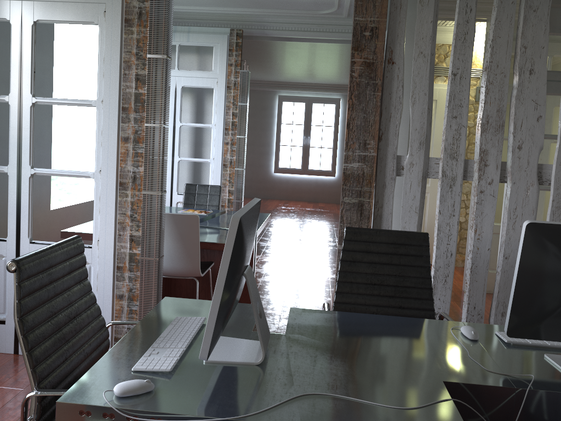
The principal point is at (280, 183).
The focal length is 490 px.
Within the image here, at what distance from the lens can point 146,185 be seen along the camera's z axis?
2.92 m

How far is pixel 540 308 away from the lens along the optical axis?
5.27 feet

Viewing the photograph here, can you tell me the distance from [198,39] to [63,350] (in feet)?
16.1

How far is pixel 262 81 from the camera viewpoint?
483 inches

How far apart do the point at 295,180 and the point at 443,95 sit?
6788 millimetres

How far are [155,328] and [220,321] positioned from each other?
49 centimetres

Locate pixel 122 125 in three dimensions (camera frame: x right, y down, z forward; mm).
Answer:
(-936, -341, 2873)

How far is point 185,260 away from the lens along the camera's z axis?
11.0ft

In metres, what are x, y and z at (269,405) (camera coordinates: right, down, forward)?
(-0.03, 0.58, 1.27)

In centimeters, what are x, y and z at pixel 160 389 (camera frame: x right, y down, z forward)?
(-33, 56, 132)

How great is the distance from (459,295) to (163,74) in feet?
12.2

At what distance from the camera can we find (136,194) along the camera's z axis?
2.90m

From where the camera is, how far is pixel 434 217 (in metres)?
6.14

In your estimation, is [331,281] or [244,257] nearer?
[244,257]

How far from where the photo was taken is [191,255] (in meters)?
3.33

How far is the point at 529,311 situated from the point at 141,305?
2139mm

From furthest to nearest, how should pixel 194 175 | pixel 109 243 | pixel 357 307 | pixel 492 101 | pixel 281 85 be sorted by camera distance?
pixel 281 85 > pixel 194 175 > pixel 109 243 > pixel 492 101 > pixel 357 307

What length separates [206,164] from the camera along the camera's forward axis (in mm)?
6394

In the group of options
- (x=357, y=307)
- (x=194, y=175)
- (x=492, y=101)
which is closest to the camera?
(x=357, y=307)

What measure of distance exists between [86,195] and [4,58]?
97 cm

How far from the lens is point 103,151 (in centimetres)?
291

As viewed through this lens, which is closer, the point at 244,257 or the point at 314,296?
the point at 244,257

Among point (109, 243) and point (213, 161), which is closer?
point (109, 243)
